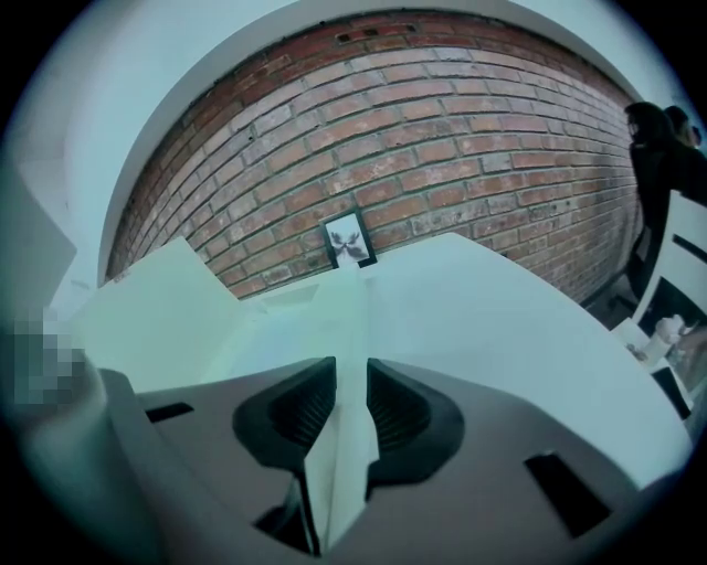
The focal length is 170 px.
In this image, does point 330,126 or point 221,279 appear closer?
point 330,126

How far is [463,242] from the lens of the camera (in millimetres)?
337

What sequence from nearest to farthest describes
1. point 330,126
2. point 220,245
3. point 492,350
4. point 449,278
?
point 492,350 → point 449,278 → point 330,126 → point 220,245

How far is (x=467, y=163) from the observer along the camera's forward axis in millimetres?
336

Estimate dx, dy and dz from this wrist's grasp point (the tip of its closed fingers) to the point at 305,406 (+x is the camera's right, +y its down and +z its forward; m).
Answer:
(-0.018, 0.014, -0.034)

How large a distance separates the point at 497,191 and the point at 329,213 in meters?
0.483

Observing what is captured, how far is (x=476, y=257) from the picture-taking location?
267 millimetres

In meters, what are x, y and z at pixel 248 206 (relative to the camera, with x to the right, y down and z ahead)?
(-0.306, -0.209, 0.414)

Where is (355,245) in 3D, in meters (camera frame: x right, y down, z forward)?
(0.003, -0.083, 0.408)

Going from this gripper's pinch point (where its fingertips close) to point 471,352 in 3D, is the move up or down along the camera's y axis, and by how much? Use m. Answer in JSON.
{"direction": "down", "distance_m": 0.020}

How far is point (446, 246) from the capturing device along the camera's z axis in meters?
0.350

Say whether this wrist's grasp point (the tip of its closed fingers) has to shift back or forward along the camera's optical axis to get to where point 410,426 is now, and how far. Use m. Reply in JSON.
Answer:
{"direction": "back", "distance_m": 0.045}

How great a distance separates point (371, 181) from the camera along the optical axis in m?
0.379

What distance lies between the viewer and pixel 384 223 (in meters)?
0.423

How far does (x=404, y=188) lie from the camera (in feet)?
1.249

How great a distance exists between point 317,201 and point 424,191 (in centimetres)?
27.8

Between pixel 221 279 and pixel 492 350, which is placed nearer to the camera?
pixel 492 350

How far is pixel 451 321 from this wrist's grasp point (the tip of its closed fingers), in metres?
0.144

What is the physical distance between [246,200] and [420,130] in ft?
1.635

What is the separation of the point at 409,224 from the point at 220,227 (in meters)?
0.578

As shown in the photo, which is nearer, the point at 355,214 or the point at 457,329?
the point at 457,329

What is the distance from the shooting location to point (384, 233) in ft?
1.423

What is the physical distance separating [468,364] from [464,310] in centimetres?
7.7

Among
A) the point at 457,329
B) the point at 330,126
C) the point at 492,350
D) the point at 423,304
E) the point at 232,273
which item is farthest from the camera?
the point at 232,273

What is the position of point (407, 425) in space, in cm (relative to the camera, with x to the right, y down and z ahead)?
(2.6, 7.1, 6.3)

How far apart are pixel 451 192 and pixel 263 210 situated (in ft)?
1.686

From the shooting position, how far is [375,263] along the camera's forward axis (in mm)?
405
